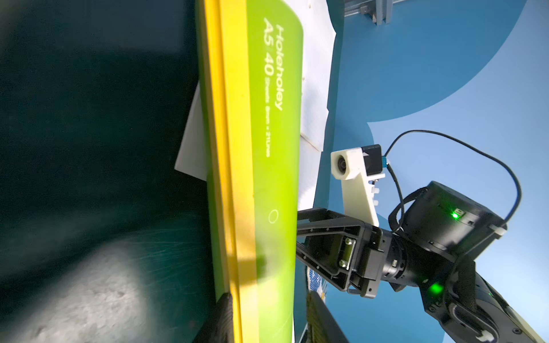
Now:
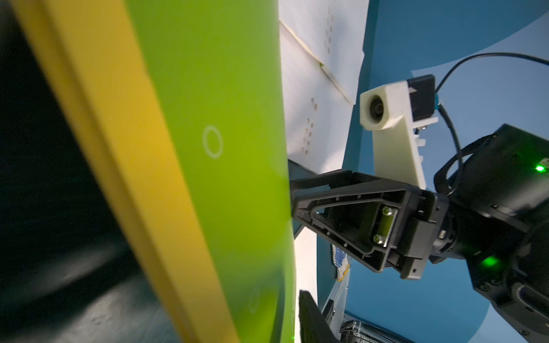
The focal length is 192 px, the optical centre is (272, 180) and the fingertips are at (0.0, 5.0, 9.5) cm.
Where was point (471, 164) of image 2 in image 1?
[413, 209]
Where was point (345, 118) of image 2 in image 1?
[315, 162]
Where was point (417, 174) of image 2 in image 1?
[371, 214]
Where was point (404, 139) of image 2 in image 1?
[362, 188]
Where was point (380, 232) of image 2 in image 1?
[344, 258]
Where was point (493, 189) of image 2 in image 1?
[428, 229]
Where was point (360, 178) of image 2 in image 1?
[332, 215]
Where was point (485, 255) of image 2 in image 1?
[431, 282]
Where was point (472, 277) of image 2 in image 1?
[423, 301]
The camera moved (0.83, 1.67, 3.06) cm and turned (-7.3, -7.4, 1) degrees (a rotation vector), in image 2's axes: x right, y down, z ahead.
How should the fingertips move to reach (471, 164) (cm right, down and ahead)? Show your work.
Match in image 1: (413, 209)
Lens distortion: small
Corrected for the turn = (413, 209) rotated by (7.3, 7.4, -1) degrees = (454, 183)
Disparity in y = 183 - 164 = 19 px
Pixels from centre = 183 - 180 = 3 px
Depth = (focal length × move down - pixels from centre × move ahead) / disparity = (192 × 1.67 - 3 × 3.06) / 19 = (320.64 - 9.18) / 19 = 311.46 / 19 = 16.4 cm
Right of the camera = (x - centre x) × depth / focal length = (471 - 272) × 16.4 / 192 = 17.0 cm
Down from the camera = (y - centre y) × depth / focal length = (164 - 180) × 16.4 / 192 = -1.4 cm
From the fingertips = (right, down, depth) - fingertips = (17.0, -1.4, 16.4) - (0.0, 5.0, 9.5) = (17.0, -6.4, 6.9) cm
Between the fingers? no
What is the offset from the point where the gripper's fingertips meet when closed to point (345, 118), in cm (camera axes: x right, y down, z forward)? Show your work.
Match in image 1: (315, 162)
Lens distortion: small, but non-square pixels can throw off triangulation
Depth by eye ≈ 29.5 cm
Right of the camera ≈ 11.3 cm
Down from the camera ≈ -8.9 cm
From the fingertips = (right, down, depth) - fingertips = (11.3, -8.9, 29.5) - (0.0, 5.0, 9.5) = (11.3, -13.9, 20.0) cm
Between the fingers? no
